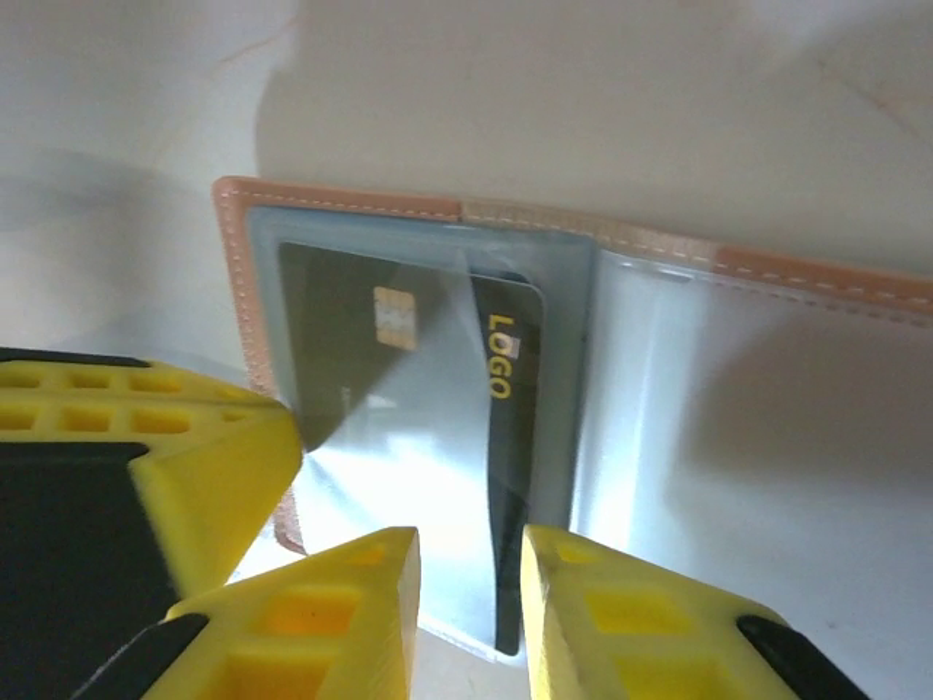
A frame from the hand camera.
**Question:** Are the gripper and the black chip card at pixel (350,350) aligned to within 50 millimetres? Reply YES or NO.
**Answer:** YES.

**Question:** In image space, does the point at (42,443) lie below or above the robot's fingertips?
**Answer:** In the picture, the point at (42,443) is above the robot's fingertips.

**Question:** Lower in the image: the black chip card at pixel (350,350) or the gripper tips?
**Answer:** The gripper tips are lower in the image.

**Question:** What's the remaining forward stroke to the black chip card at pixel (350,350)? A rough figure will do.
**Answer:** Looks like 0.03 metres.

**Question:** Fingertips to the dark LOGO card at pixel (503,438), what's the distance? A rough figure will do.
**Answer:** Looks like 0.02 metres.

